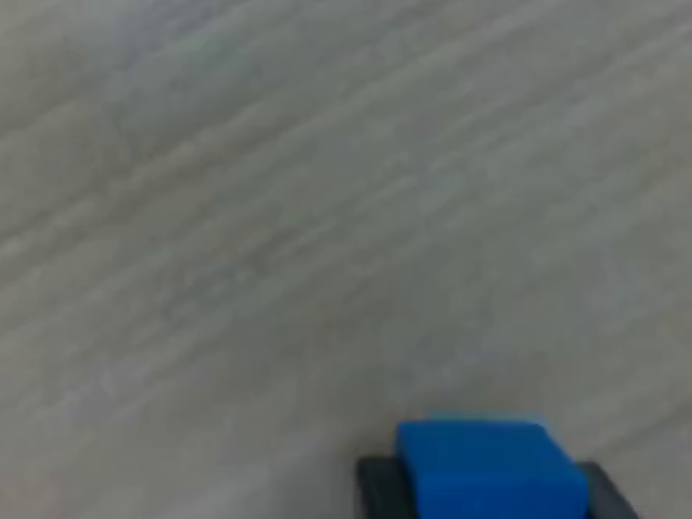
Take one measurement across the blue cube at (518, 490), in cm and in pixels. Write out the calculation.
True size ≈ 2.7 cm
Endpoints: (413, 490), (586, 490)
Size in pixels = 586 - 413 = 173 px
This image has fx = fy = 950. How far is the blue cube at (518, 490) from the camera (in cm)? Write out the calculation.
Distance = focal length · true size / size in pixels = 950 · 2.7 / 173 = 14.8 cm
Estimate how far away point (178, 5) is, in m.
0.170
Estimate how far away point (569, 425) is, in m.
0.181
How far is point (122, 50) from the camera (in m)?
0.171
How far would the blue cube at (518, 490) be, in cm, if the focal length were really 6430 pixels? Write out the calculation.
Distance = focal length · true size / size in pixels = 6430 · 2.7 / 173 = 100.4 cm
